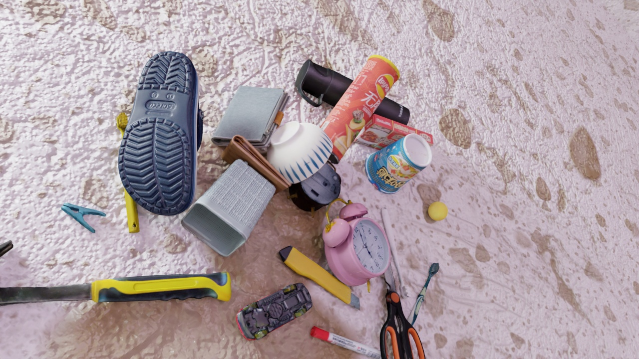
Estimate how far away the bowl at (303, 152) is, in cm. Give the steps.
Endpoints: (276, 170), (320, 128)
True span ≈ 10.2 cm
Apparent span = √((320 − 276)² + (170 − 128)²) = 61 px
Focal length ≈ 460 px
Distance from the camera = focal length × true span ÷ apparent span = 460 × 10.2 ÷ 61 = 76.9 cm
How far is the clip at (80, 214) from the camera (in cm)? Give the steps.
Endpoints: (61, 208), (95, 230)
True span ≈ 5.5 cm
Apparent span = √((95 − 61)² + (230 − 208)²) = 40 px
Distance from the camera = focal length × true span ÷ apparent span = 460 × 5.5 ÷ 40 = 63.2 cm
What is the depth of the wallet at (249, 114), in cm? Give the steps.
Endpoints: (211, 140), (287, 94)
True span ≈ 15.3 cm
Apparent span = √((287 − 211)² + (140 − 94)²) = 89 px
Distance from the camera = focal length × true span ÷ apparent span = 460 × 15.3 ÷ 89 = 79.1 cm
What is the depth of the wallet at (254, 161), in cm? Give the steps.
Endpoints: (228, 144), (287, 188)
True span ≈ 11.8 cm
Apparent span = √((287 − 228)² + (188 − 144)²) = 74 px
Distance from the camera = focal length × true span ÷ apparent span = 460 × 11.8 ÷ 74 = 73.4 cm
